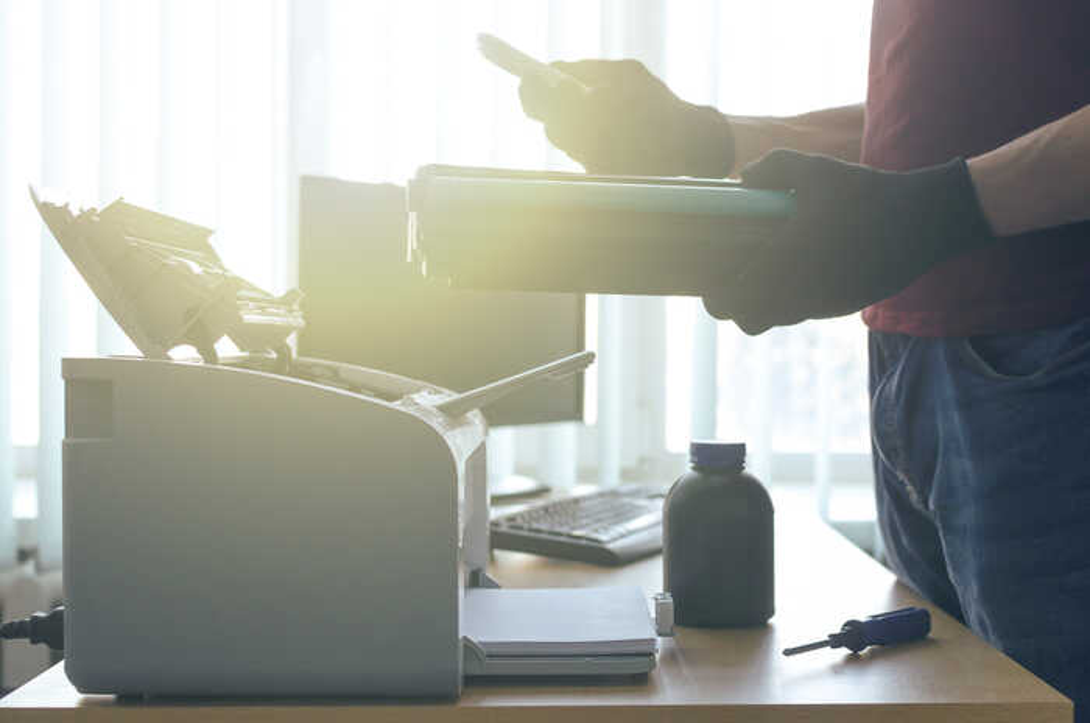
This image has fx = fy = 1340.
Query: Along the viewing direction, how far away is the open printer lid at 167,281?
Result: 851 millimeters
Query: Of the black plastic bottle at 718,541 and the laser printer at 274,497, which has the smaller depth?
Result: the laser printer
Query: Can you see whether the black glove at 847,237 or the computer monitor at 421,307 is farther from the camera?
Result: the computer monitor
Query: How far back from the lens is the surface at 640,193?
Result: 846 millimeters
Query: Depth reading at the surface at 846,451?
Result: 2111 millimeters
